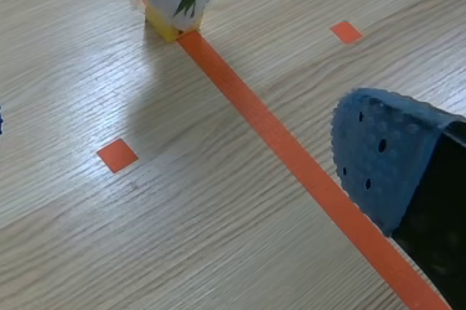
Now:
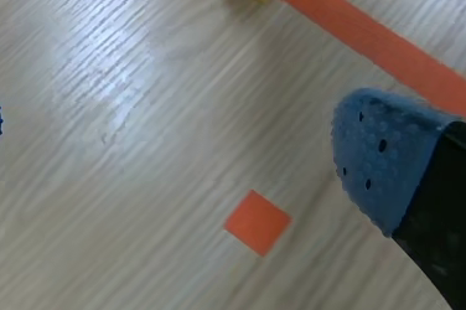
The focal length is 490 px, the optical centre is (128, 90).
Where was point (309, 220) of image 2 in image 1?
[149, 161]
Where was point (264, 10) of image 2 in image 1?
[168, 47]
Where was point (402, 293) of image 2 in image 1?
[188, 211]
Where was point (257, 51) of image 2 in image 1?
[155, 67]
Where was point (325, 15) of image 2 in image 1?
[203, 58]
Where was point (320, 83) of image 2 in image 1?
[185, 93]
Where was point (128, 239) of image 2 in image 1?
[41, 145]
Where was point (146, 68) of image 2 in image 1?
[86, 60]
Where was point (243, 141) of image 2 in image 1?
[127, 112]
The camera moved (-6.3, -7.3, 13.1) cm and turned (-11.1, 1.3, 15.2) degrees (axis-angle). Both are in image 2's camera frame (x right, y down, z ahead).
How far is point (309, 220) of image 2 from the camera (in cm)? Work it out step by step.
In image 1: (149, 161)
Lens distortion: small
Without the rotation = (149, 161) rotated by (11.1, -1.3, -15.2) degrees = (143, 60)
Shift in x = 143 - 309 = -166 px
Pixels from centre = 143 - 128 = 15 px
Depth = (focal length × move right - pixels from centre × move ahead) / shift = (490 × (-6.3) - 15 × 13.1) / (-166) = (-3087 - 196.5) / (-166) = -3283.5 / (-166) = 19.8 cm
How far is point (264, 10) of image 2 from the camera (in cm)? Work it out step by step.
In image 1: (168, 47)
Lens distortion: small
Without the rotation = (168, 47) rotated by (11.1, -1.3, -15.2) degrees = (132, -58)
Shift in x = 132 - 264 = -132 px
Pixels from centre = 132 - 128 = 4 px
Depth = (focal length × move right - pixels from centre × move ahead) / shift = (490 × (-6.3) - 4 × 13.1) / (-132) = (-3087 - 52.4) / (-132) = -3139.4 / (-132) = 23.8 cm
